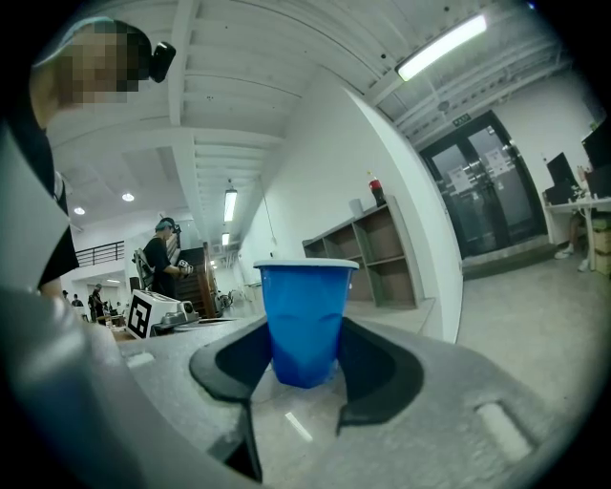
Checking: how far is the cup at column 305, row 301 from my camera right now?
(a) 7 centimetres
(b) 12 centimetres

(a) 7 centimetres

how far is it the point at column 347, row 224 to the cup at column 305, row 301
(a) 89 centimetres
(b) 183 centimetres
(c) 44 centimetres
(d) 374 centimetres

(a) 89 centimetres

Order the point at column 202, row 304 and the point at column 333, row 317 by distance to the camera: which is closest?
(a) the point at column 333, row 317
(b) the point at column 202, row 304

(a) the point at column 333, row 317

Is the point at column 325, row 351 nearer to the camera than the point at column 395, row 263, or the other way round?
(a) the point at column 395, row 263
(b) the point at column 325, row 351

(b) the point at column 325, row 351

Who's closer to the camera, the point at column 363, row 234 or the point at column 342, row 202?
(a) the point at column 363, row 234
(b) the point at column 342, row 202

(a) the point at column 363, row 234

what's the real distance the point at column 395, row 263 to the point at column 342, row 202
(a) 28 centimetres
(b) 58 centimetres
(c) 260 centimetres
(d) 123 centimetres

(b) 58 centimetres

